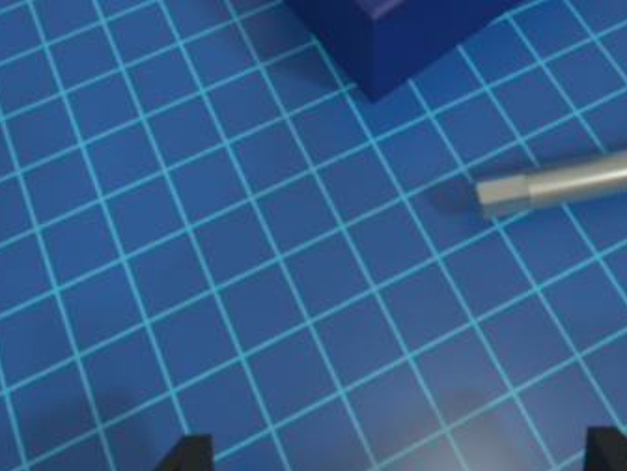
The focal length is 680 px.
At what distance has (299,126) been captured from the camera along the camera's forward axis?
15.6 cm

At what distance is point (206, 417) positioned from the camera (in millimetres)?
140

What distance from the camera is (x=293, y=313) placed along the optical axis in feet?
0.474

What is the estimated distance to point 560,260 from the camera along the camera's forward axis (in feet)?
0.468

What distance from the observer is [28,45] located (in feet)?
0.551

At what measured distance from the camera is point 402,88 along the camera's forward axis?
0.514 ft

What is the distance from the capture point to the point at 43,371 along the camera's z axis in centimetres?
14.6
